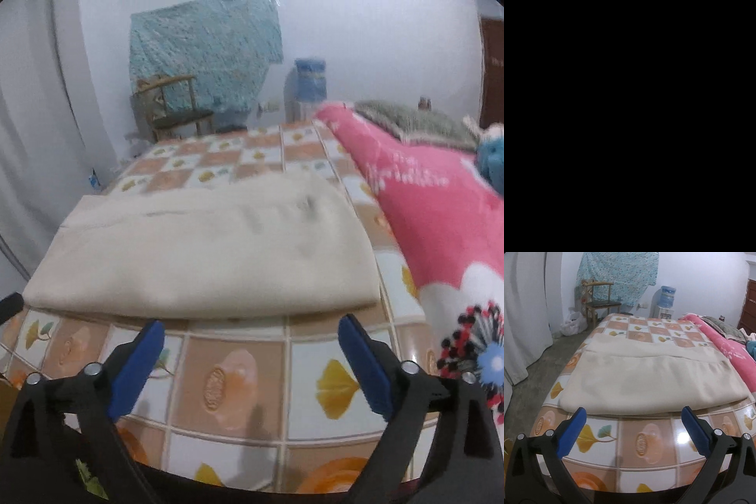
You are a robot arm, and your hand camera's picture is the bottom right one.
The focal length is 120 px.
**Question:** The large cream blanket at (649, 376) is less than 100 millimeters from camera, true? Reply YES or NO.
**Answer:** NO

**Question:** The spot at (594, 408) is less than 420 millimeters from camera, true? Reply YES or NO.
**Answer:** YES

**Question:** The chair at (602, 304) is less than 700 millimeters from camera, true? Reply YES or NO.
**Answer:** NO

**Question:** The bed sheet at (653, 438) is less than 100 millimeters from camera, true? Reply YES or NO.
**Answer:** NO

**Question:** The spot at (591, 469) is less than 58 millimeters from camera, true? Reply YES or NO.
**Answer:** NO

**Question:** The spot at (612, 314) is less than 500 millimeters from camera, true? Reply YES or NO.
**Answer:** NO

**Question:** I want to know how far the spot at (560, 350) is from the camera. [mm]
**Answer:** approx. 1186 millimeters

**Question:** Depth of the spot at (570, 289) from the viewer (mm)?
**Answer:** approx. 1313 millimeters

